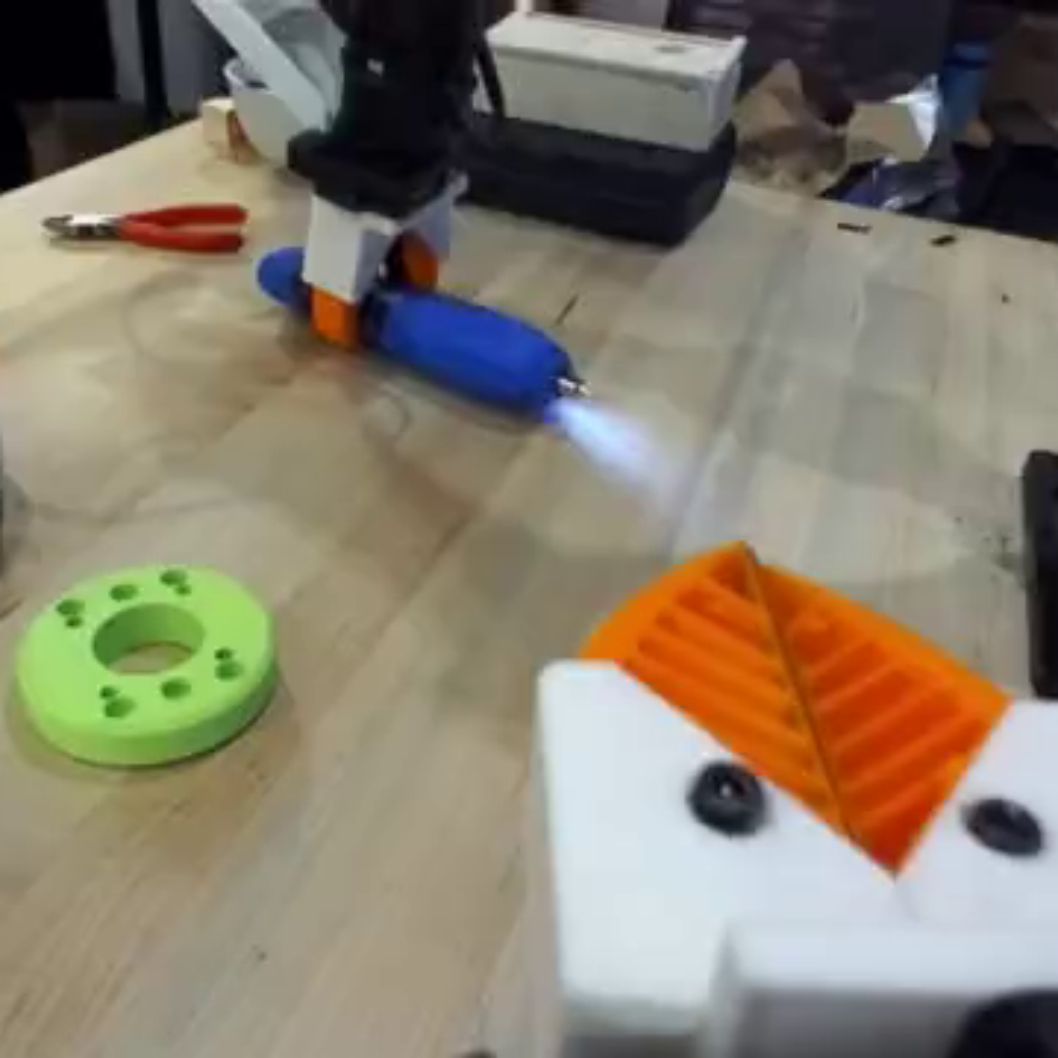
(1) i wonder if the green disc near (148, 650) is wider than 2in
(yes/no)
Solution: yes
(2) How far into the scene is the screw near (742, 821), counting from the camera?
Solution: 4.1in
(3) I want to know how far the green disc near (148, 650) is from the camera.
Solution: 15.7in
